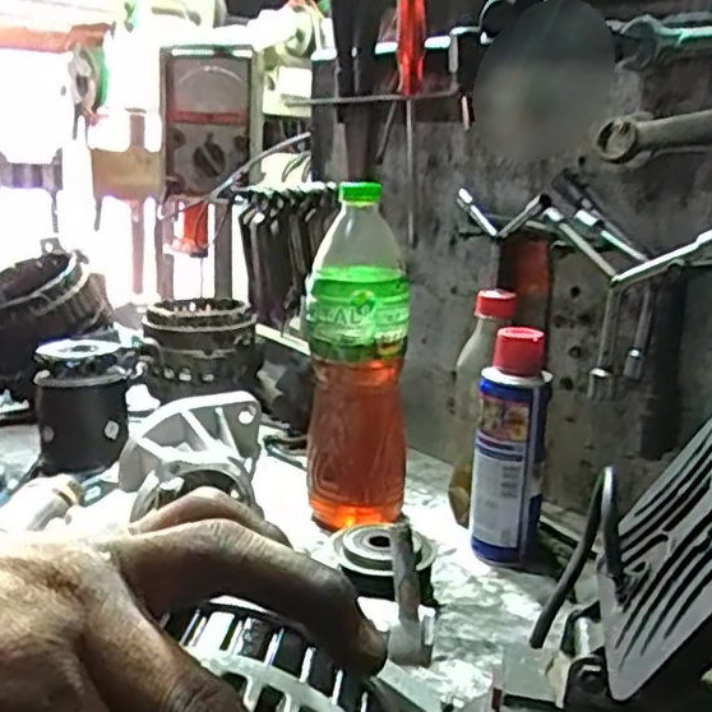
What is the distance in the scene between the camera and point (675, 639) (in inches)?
9.63

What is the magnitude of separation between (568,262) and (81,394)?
43.8cm

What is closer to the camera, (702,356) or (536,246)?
(702,356)

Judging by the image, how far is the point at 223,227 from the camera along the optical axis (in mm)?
1010

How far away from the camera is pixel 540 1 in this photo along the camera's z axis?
614 mm

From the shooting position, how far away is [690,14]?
0.540 meters

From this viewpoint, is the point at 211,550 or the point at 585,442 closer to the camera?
the point at 211,550

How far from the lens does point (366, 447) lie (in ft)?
2.100

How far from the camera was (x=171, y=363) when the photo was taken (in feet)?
2.863

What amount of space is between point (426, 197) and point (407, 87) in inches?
4.55

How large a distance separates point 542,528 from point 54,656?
1.682 feet

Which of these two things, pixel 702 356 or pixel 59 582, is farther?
pixel 702 356

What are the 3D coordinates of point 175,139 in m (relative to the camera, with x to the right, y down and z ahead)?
(-0.214, -0.256, 0.953)

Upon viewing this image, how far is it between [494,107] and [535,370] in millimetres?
223

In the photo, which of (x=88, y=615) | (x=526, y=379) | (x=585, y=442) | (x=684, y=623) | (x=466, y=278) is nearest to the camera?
(x=88, y=615)

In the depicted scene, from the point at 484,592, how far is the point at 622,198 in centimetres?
30.7

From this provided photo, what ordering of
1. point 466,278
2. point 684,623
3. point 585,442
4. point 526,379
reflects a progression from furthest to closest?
point 466,278, point 585,442, point 526,379, point 684,623

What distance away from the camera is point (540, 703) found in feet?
0.962

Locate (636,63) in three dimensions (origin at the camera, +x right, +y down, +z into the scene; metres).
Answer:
(0.198, -0.207, 0.570)

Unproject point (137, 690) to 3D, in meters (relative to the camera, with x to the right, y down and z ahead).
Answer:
(-0.053, 0.080, 0.193)

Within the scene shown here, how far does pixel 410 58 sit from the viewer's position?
0.704 metres

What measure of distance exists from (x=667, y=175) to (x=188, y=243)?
4.290 ft

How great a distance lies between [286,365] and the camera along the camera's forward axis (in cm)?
101.3
